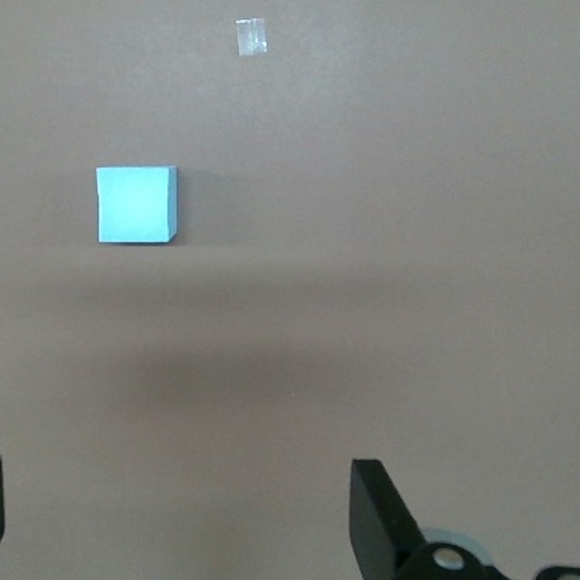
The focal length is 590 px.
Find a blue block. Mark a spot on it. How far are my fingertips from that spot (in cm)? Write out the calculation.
Where the fingertips would meet: at (179, 470), depth ≈ 16.4 cm
Blue block: at (139, 195), depth ≈ 49.0 cm
Forward = object depth − fingertip depth = 49.0 − 16.4 = 32.6 cm
Right of the fingertips ≈ -5.4 cm
Down from the fingertips ≈ -10.5 cm
Total distance = √(forward² + right² + down²) = √(32.6² + (-5.4)² + (-10.5)²) = 34.7 cm
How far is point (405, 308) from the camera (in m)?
0.550
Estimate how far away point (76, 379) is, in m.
0.578
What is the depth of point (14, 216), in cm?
55.2
